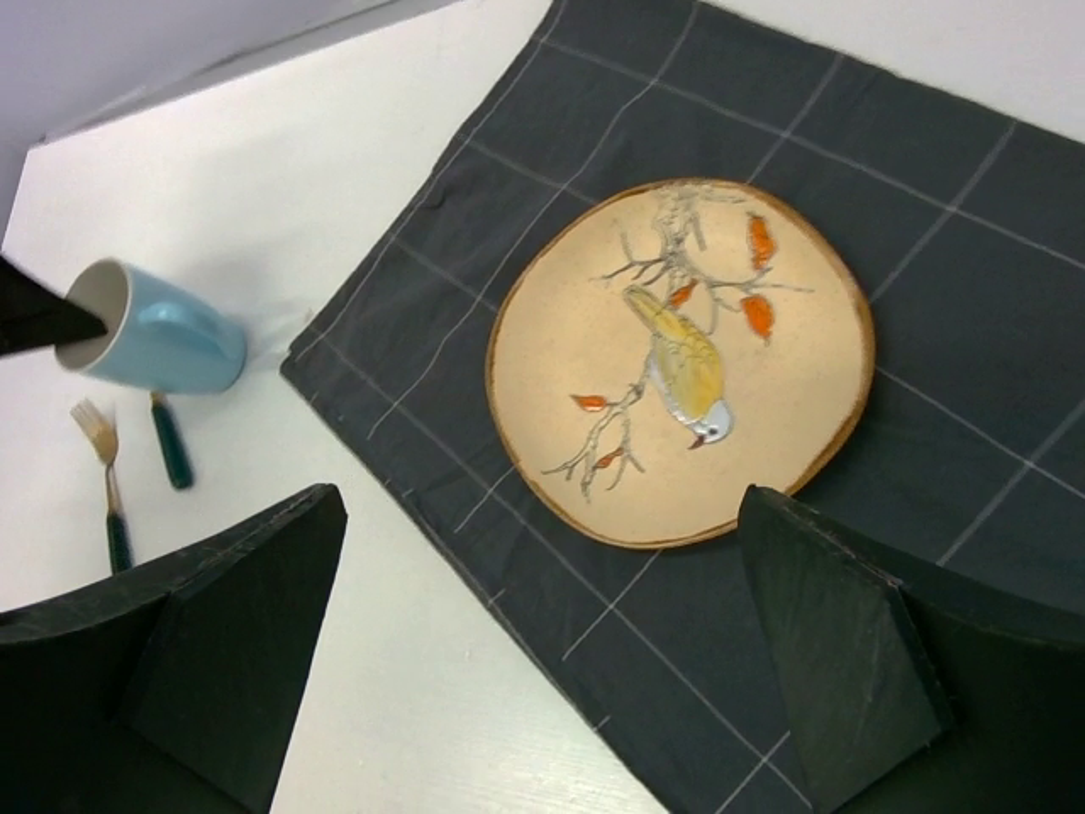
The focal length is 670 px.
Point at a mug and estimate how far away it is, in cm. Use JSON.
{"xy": [161, 334], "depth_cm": 43.8}
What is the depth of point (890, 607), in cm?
8.2
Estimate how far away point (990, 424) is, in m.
0.295
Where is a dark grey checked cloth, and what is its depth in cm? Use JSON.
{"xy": [950, 221], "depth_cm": 32.4}
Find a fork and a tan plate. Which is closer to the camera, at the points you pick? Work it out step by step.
Fork: pixel (104, 438), depth ≈ 56.8 cm
Tan plate: pixel (678, 356), depth ≈ 35.9 cm
Comparison: 35.9 < 56.8
Closer: tan plate
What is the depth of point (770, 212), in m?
0.346
